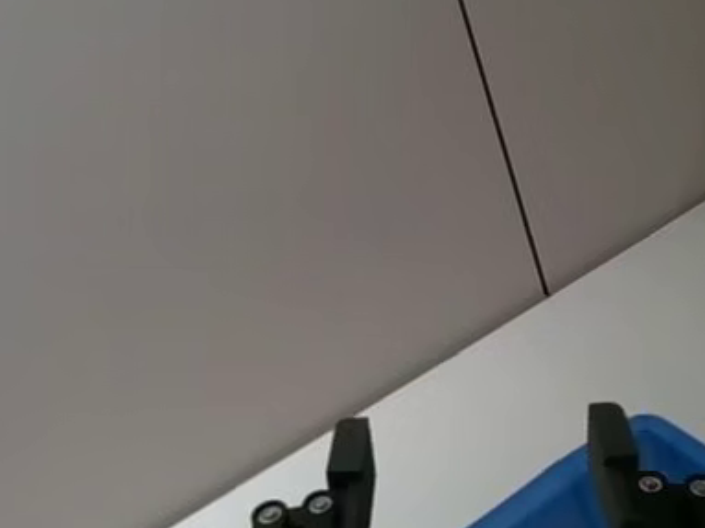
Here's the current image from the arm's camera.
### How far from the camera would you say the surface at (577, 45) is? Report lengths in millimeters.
approx. 537 mm

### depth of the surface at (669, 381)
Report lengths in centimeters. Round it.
approx. 45 cm

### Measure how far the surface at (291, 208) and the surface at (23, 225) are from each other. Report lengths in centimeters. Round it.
approx. 16 cm

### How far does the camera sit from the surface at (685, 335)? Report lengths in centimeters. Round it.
approx. 48 cm

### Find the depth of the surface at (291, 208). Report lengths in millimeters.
approx. 489 mm

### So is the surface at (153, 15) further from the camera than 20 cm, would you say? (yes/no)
yes

